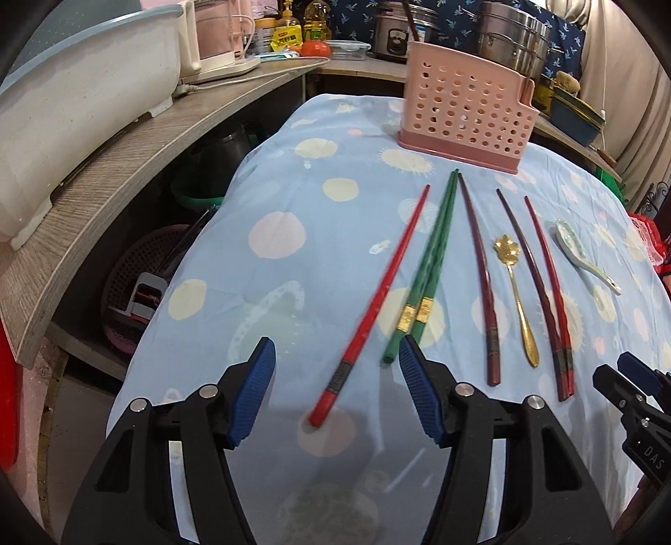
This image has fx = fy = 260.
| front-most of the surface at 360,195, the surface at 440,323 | surface at 440,323 |
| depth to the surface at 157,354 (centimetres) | 13.4 |
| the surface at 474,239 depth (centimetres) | 20.2 |
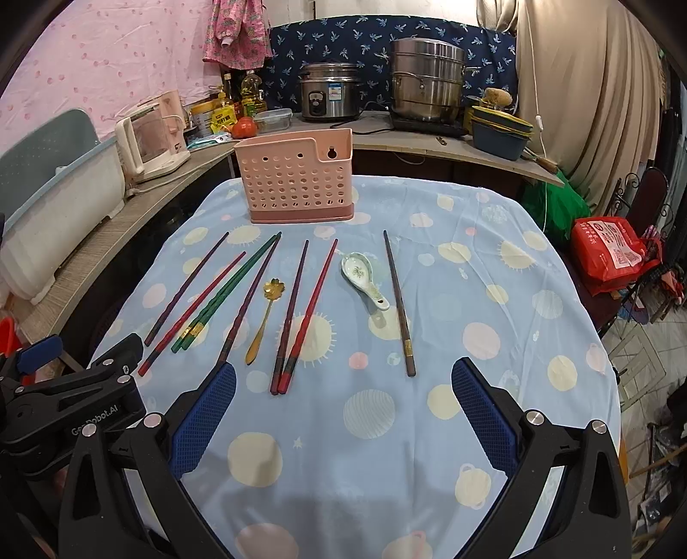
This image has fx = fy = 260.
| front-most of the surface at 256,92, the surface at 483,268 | surface at 483,268 |
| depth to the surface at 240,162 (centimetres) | 37.2 |
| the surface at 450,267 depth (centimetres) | 34.4 |
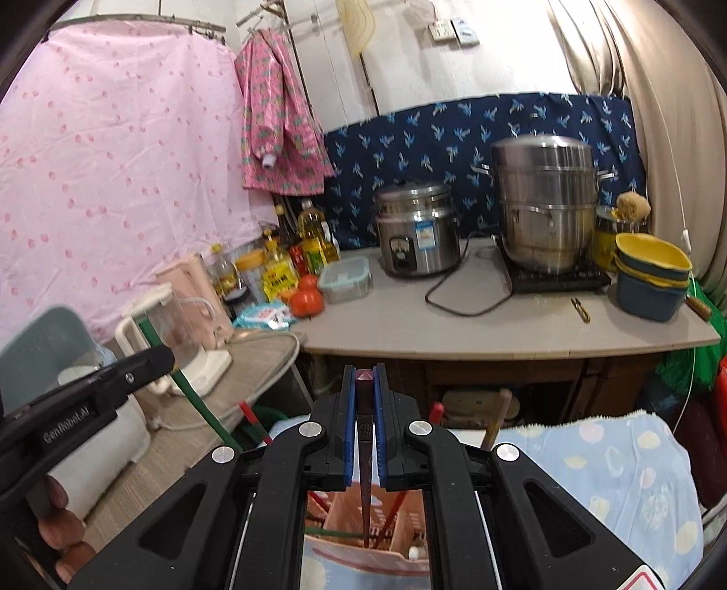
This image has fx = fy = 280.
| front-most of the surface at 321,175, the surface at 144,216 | surface at 144,216 |
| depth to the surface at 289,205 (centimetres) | 109.7 |
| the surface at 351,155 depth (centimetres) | 94.1 |
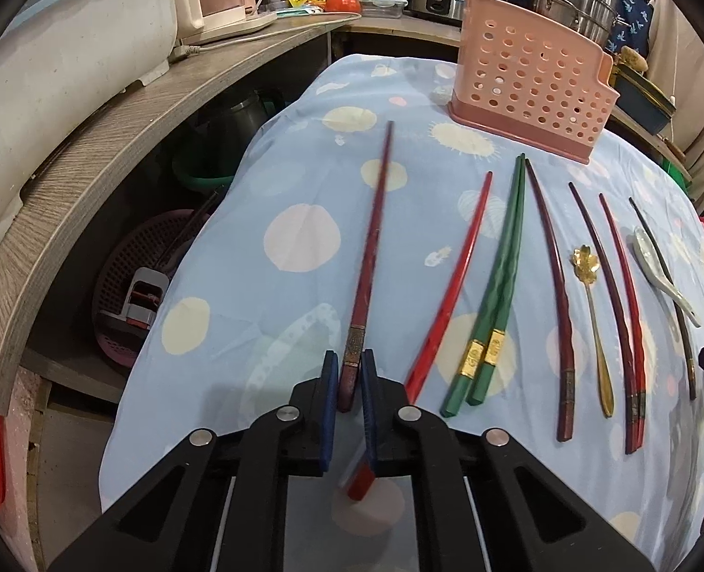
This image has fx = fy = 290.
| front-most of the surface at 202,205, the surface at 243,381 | surface at 243,381 |
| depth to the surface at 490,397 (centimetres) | 12.0 |
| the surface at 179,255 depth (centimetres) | 42.8 |
